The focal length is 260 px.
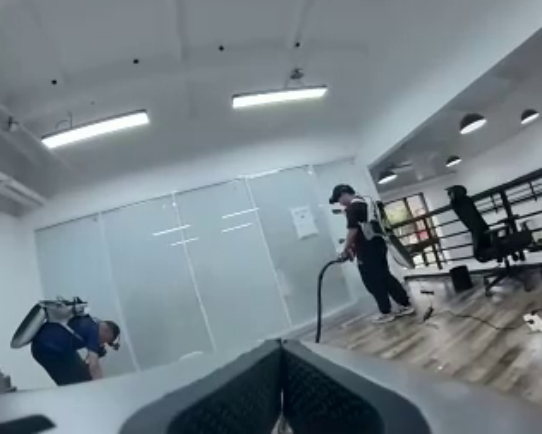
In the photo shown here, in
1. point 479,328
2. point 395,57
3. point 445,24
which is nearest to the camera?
point 479,328

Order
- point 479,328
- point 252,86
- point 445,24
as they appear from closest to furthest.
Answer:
point 479,328 < point 445,24 < point 252,86

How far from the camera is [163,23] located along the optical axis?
2489 mm

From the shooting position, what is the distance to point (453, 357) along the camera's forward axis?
4.607 feet

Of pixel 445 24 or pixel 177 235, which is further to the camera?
pixel 177 235

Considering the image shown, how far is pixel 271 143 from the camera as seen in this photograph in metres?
4.26

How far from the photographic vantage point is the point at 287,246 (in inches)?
152.83

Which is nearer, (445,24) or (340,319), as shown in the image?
(445,24)

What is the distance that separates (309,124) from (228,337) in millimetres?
3757

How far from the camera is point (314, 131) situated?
4.48 m

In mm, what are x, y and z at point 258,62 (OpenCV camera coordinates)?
(-192, -2164, 3321)

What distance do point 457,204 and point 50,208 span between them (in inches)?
215.16

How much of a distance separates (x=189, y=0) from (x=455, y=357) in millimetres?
4120

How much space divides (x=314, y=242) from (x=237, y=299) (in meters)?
1.45

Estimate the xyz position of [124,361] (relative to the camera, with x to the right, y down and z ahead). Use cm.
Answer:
(-206.6, 200.1, 307.6)

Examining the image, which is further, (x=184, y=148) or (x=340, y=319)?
(x=184, y=148)

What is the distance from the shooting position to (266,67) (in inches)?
137.20

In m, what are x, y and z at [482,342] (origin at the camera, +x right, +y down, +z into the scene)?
(1.491, 0.885, 1.393)

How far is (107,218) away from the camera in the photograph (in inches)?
137.70

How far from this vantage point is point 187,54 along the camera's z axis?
3.02 metres

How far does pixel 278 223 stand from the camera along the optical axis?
3942mm

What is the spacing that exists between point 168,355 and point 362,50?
542.5 cm

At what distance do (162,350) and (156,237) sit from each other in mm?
1604
